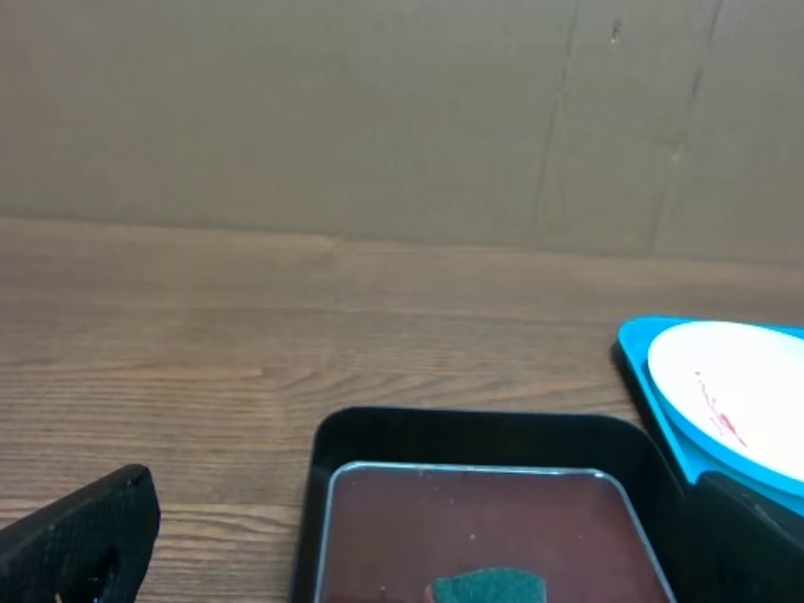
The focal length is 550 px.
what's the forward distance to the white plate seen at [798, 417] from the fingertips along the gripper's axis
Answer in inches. That'd be 9.6 in.
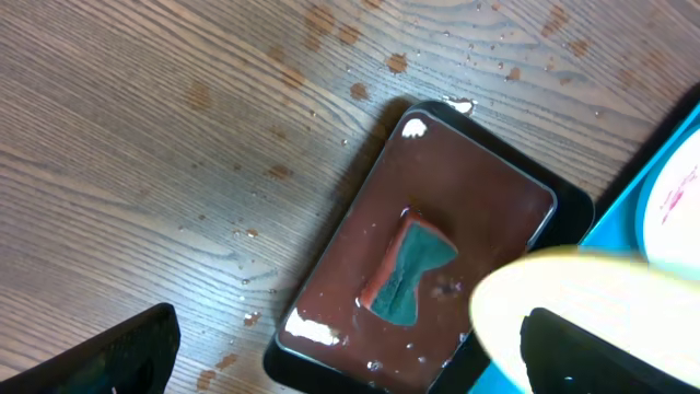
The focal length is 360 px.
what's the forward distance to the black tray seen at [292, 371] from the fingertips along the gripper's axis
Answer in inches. That'd be 6.0 in.
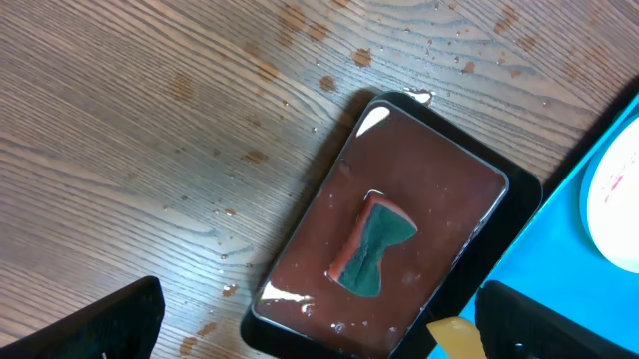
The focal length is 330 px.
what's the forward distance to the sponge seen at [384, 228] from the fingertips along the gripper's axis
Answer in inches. That'd be 7.7 in.
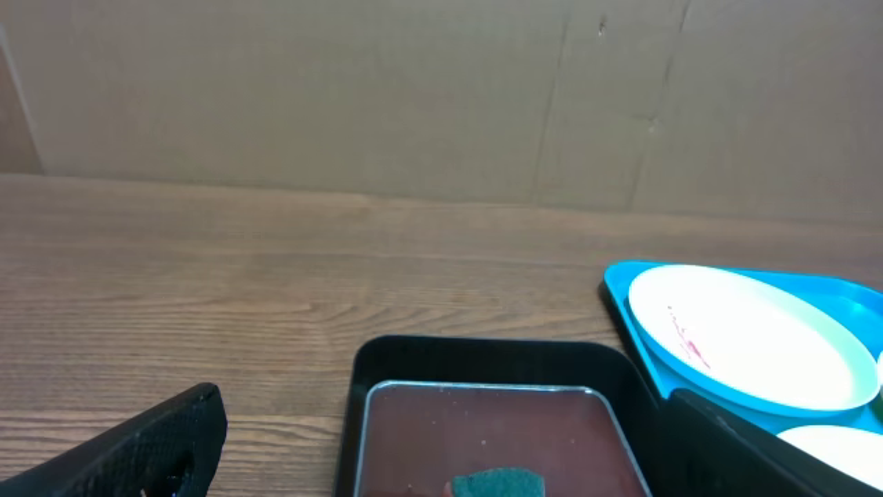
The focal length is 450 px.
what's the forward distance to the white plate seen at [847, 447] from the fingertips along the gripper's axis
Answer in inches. That'd be 5.1 in.
